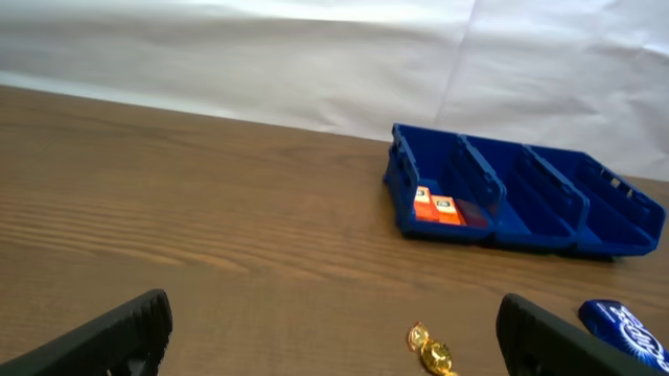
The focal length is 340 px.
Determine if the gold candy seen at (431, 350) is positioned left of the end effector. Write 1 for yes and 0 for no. 0
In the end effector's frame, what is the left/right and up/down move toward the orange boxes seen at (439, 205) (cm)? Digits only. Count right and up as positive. [11, -12]
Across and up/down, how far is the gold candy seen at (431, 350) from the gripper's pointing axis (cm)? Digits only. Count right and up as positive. [7, -16]
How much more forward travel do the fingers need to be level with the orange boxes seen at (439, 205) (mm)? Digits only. 288
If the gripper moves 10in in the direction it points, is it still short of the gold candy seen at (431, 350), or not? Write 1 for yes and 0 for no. 0
